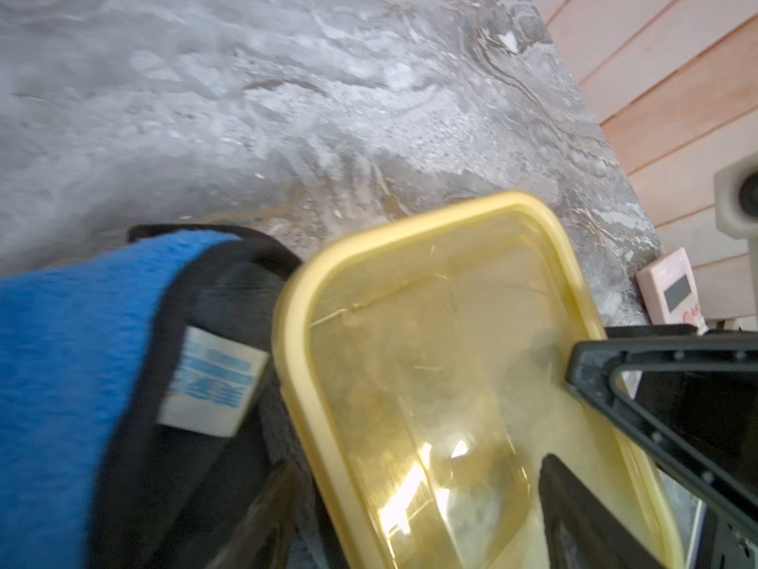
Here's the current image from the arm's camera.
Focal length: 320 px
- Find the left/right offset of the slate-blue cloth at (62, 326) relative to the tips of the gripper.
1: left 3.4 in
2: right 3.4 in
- 1
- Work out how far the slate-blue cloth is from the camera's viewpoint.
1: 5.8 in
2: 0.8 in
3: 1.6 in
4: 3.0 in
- 4
